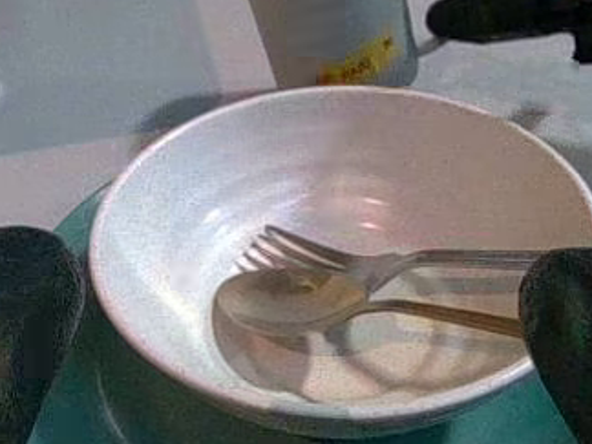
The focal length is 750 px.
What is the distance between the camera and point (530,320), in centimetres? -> Around 10.4 centimeters.
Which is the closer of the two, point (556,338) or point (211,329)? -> Point (556,338).
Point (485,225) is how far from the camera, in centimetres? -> Around 26.9 centimeters.
